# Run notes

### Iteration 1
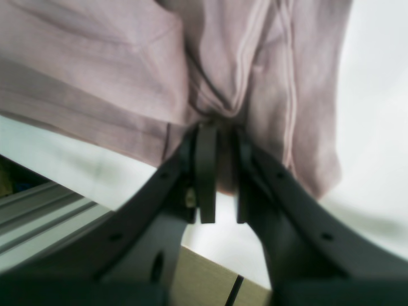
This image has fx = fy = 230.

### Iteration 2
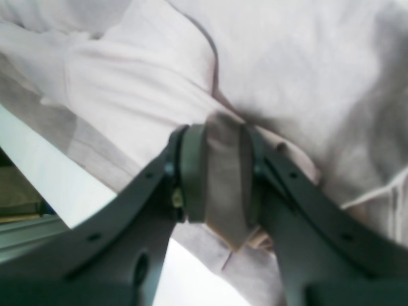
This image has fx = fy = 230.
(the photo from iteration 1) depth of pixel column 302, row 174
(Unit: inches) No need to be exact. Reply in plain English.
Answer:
Around 4 inches.
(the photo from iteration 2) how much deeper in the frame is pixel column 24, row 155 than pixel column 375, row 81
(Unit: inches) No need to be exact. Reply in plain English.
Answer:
It's 7 inches farther away.
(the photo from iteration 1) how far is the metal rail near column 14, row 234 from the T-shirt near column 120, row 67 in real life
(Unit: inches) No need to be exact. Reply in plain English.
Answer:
My estimate is 8 inches.
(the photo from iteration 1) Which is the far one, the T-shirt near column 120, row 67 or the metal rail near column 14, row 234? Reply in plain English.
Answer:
The metal rail sits farther back.
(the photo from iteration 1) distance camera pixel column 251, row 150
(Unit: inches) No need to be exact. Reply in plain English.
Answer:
Estimated at 4 inches.
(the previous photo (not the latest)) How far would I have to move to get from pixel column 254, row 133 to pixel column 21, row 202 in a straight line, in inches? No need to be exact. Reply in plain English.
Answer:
About 11 inches.
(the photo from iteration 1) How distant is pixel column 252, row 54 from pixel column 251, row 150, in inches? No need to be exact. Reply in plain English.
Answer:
Roughly 2 inches in a straight line.
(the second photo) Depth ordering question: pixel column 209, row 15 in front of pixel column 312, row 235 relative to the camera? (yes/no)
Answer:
No.
